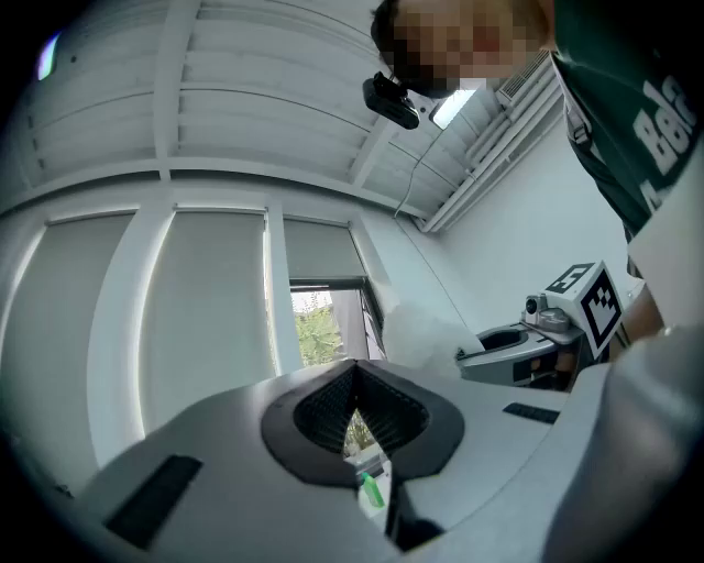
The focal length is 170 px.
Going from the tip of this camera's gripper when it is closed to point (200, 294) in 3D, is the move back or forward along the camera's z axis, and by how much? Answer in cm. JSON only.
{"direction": "forward", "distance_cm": 63.9}

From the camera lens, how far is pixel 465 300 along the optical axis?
1647 mm

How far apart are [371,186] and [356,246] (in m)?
0.694

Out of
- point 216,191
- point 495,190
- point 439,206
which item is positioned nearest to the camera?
point 216,191

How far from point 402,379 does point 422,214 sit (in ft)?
7.485

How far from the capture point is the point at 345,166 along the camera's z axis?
53.91 inches

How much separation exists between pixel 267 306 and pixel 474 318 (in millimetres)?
1959

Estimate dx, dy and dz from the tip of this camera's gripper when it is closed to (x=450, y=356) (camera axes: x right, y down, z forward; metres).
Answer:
(0.078, 0.013, 0.017)

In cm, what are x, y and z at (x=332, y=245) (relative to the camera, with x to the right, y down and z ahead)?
(-17.6, -31.9, 143.6)

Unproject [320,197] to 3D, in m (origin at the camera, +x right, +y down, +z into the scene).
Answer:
(-0.292, -0.771, 1.402)

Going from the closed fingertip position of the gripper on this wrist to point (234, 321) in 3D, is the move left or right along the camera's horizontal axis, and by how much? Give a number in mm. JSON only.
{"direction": "left", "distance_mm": 647}

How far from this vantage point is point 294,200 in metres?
1.267

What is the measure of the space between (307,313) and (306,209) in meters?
0.904

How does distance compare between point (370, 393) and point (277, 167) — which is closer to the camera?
point (370, 393)

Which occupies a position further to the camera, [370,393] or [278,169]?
[278,169]

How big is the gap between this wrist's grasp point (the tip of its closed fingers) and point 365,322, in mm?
1330

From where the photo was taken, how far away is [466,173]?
136.3 centimetres

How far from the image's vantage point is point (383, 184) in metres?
1.614

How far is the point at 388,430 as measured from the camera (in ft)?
0.238

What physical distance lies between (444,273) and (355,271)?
3.483 ft

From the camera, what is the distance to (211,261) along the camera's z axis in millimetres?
864

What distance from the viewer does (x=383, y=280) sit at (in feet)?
4.228

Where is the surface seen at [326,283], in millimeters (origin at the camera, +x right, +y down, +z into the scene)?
(-203, 11, 1256)

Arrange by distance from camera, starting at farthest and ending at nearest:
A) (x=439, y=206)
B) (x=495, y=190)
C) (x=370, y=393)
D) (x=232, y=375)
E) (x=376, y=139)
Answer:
(x=439, y=206), (x=495, y=190), (x=376, y=139), (x=232, y=375), (x=370, y=393)

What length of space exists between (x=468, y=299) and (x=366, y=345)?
4.272 ft

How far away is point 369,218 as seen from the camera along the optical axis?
1579mm

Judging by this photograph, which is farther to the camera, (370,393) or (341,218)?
(341,218)
